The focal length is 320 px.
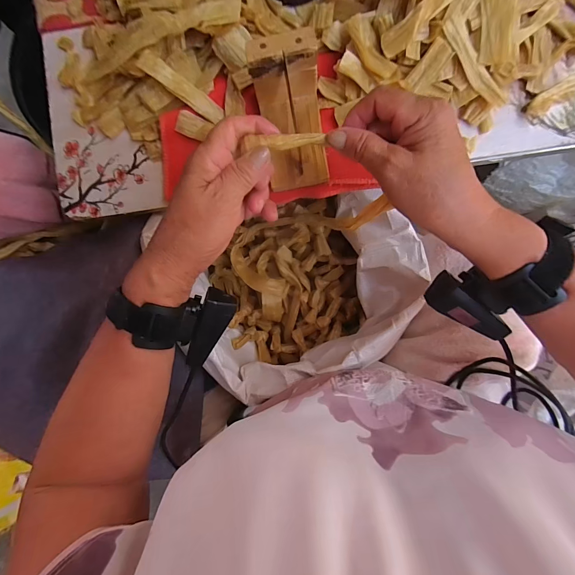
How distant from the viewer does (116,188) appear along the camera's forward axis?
375 millimetres

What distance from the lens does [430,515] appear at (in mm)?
177

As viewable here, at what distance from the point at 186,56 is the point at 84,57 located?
0.142 metres

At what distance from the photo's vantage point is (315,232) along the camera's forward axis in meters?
0.438

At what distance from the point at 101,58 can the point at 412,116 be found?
34.9cm

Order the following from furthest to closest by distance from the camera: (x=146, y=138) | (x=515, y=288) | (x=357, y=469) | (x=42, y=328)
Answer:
(x=42, y=328)
(x=146, y=138)
(x=515, y=288)
(x=357, y=469)

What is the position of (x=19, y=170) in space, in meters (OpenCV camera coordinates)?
(-0.387, -0.169, 0.469)

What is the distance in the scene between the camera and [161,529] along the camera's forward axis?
18.8 cm

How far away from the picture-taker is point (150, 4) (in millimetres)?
319

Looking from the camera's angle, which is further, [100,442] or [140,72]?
[140,72]

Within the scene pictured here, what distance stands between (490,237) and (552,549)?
0.166 meters

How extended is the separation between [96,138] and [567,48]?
502 mm

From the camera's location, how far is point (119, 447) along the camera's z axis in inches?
9.91

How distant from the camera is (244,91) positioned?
34.5cm

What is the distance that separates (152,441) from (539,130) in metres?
0.475

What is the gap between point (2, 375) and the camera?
463 millimetres

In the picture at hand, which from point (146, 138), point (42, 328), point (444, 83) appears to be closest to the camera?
point (444, 83)

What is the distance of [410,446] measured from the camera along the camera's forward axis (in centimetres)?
22.4

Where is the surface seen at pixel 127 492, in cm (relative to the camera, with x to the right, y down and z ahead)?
(-12.5, 16.0, 25.4)

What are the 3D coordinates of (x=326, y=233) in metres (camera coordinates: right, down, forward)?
(0.052, -0.073, 0.442)

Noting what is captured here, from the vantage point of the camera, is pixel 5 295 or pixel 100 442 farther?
pixel 5 295

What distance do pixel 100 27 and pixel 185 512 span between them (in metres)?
0.479

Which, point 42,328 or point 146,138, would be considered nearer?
point 146,138
